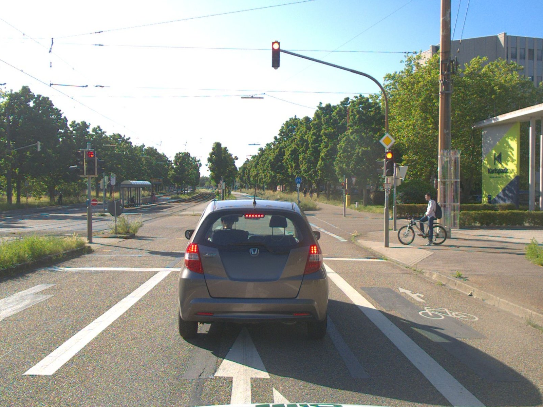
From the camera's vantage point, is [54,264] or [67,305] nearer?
[67,305]

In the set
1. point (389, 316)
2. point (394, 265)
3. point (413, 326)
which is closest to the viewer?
point (413, 326)

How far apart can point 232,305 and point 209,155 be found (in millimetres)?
51562

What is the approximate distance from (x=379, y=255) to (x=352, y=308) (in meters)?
8.61

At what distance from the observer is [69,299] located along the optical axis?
27.5ft

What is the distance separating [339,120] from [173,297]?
200 feet

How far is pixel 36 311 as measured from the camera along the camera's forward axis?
25.0ft

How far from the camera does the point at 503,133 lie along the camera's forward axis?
1978 inches

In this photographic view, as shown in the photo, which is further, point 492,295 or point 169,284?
point 169,284

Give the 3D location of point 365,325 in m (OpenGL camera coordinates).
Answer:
(1.18, -1.47, -6.93)

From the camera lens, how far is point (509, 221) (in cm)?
3208

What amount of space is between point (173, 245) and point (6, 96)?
6420cm

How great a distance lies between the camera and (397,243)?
19.7 metres

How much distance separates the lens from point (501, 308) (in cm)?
836

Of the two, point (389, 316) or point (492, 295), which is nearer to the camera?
point (389, 316)

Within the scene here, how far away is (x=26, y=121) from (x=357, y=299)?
214 ft

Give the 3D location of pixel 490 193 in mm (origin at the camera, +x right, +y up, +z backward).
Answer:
(20697, 860, -51836)

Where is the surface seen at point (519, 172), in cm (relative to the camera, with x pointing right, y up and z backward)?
(2202, 265, -4872)

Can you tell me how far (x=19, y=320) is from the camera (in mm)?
7031

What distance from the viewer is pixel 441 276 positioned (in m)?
11.4

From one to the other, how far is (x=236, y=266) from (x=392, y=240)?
1637 cm

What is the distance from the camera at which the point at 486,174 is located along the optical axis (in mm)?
52459

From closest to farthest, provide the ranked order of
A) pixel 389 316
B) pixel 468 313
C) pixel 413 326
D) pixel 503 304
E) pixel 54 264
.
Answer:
pixel 413 326
pixel 389 316
pixel 468 313
pixel 503 304
pixel 54 264
